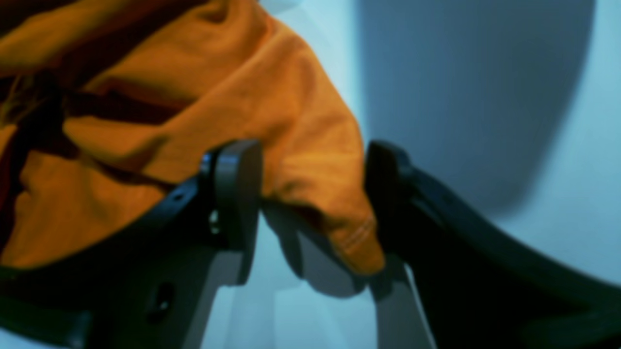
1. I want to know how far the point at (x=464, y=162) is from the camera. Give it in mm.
Depth: 118 mm.
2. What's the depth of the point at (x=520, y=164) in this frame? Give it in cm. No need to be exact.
Depth: 12 cm.
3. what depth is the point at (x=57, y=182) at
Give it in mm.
About 112 mm from the camera.
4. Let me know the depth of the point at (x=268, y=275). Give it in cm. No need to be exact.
Maybe 11 cm.
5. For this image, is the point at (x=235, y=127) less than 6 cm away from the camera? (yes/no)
no
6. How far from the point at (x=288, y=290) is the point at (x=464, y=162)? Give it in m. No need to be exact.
Looks like 0.09 m.
